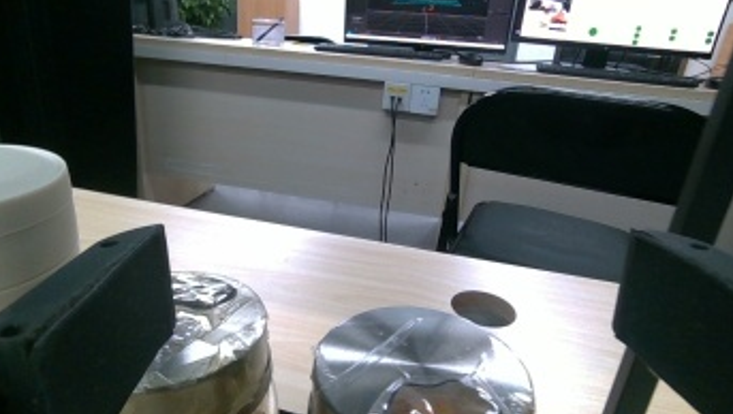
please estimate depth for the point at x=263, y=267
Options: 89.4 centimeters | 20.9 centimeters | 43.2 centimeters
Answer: 43.2 centimeters
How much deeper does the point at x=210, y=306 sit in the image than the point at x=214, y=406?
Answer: 2.6 centimeters.
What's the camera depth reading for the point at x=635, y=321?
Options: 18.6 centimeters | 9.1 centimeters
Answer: 9.1 centimeters
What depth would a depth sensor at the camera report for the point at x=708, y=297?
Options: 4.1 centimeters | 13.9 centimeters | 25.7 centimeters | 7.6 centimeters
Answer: 7.6 centimeters
